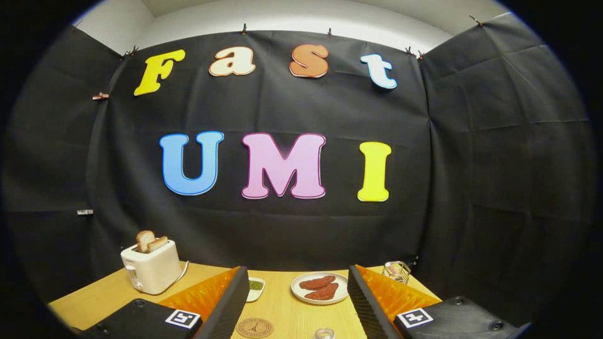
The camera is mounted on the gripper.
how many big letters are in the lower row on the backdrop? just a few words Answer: three letters
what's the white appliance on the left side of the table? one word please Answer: toaster
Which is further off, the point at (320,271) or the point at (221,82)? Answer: the point at (221,82)
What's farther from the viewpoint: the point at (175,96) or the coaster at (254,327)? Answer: the point at (175,96)
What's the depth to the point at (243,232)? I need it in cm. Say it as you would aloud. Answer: seventy-nine centimetres
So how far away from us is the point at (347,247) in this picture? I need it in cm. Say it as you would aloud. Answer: eighty-two centimetres
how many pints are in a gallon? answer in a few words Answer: eight pints
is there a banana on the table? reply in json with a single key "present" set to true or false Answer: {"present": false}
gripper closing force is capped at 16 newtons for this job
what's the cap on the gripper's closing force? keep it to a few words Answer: 16 newtons
